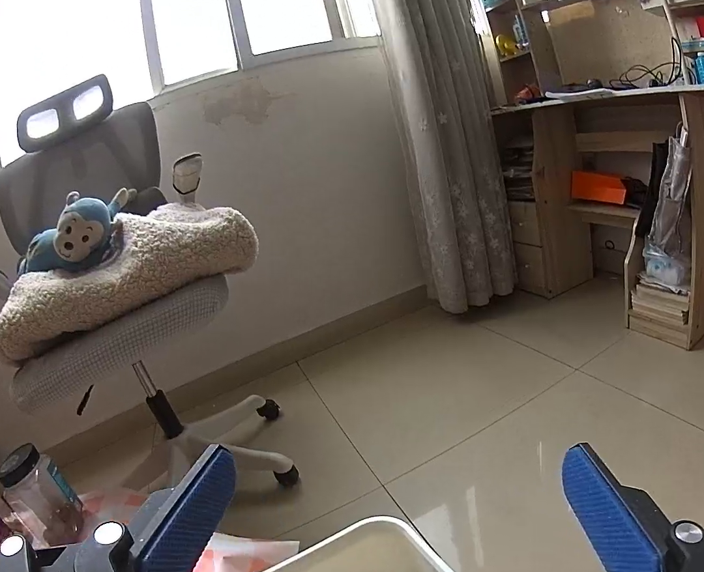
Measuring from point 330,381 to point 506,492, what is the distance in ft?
2.35

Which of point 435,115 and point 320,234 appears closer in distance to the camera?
point 435,115

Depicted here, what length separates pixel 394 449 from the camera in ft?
2.85

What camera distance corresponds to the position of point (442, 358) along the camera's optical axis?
3.916 feet

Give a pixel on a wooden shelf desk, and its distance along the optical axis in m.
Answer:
(629, 173), 1.147 m

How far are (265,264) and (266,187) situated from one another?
0.888ft

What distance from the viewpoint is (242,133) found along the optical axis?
50.53 inches

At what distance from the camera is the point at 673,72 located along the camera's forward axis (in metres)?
0.84

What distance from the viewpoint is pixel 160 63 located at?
1.17 metres

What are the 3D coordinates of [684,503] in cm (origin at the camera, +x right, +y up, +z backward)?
(57.9, -36.7, -44.4)

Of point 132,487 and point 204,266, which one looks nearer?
point 204,266

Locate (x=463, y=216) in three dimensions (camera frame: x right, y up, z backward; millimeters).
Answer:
(364, 236, -1285)

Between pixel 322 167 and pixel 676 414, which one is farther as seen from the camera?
pixel 322 167

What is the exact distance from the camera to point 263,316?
1421 mm

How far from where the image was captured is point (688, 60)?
69.2cm

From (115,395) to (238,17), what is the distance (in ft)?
4.66

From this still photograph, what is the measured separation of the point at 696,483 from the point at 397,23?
1444 mm

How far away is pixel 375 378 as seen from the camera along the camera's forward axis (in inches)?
47.30
